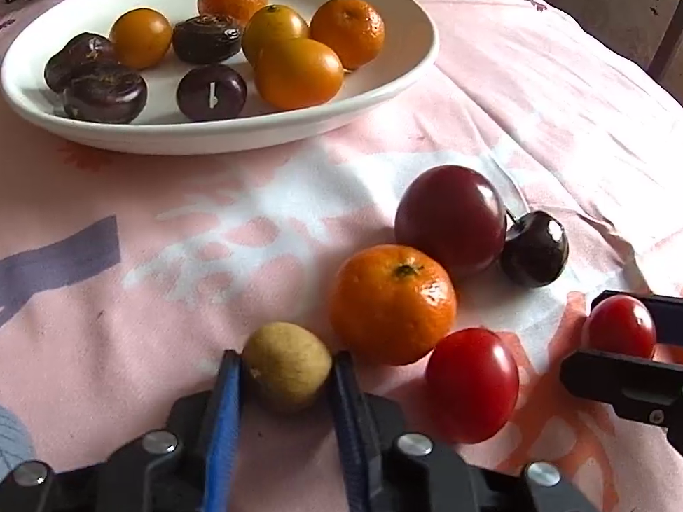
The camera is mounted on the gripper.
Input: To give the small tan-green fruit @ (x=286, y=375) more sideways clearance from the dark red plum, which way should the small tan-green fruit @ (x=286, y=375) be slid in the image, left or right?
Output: left
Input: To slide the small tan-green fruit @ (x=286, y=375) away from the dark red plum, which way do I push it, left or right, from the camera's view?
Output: left
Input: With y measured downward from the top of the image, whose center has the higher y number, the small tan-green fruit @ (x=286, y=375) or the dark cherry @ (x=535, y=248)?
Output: the small tan-green fruit
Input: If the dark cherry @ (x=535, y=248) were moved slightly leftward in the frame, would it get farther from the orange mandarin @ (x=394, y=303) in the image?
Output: no
